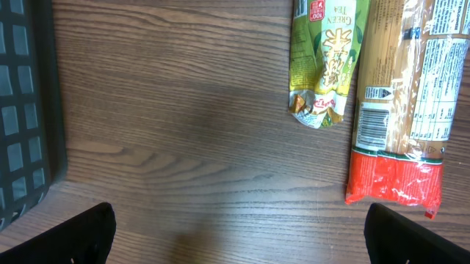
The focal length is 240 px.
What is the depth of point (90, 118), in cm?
29.4
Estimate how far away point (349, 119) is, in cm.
25.0
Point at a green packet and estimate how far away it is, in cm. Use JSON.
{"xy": [328, 25], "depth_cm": 18.7}
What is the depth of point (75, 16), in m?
0.27
